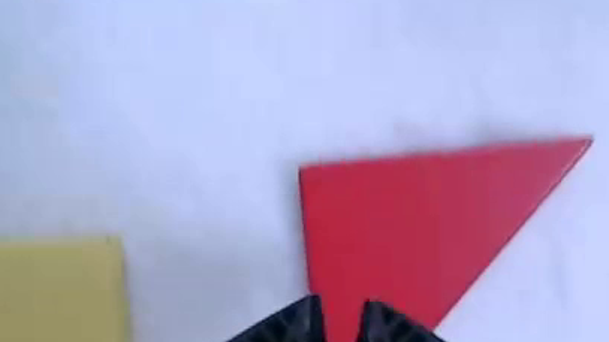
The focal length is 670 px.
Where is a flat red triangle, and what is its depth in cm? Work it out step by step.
Pixel: (422, 218)
Edge pixels: (309, 164), (463, 295)
Size in the image = sqrt((463 - 309)**2 + (295 - 164)**2) = 202 px
Real size ~ 5.0 cm
Depth = focal length * real size / size in the image = 670 * 5.0 / 202 = 16.6 cm
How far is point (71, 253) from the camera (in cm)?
16.6
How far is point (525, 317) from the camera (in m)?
0.168
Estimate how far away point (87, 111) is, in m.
0.165
